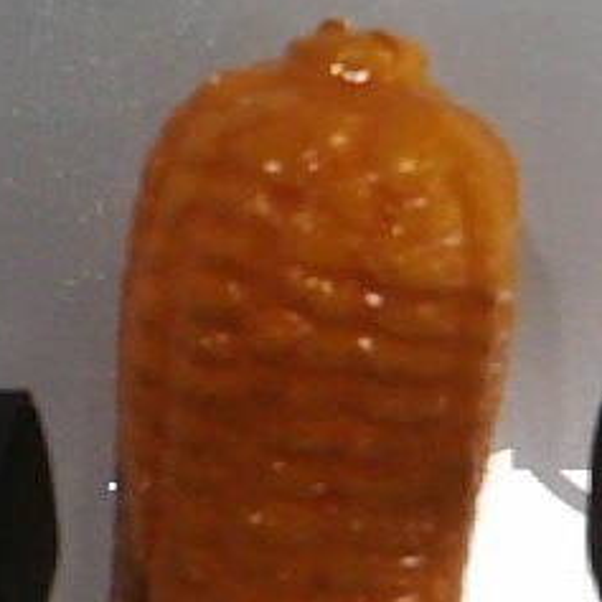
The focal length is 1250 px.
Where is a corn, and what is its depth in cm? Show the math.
Pixel: (316, 298)
Edge pixels: (119, 397), (495, 420)
Size in the image = sqrt((495 - 119)^2 + (420 - 397)^2) = 377 px
True size: about 3.8 cm
Distance from the camera = focal length * true size / size in the image = 1250 * 3.8 / 377 = 12.6 cm
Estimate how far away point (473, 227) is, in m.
0.12
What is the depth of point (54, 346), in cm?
16.4
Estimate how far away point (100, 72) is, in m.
0.16
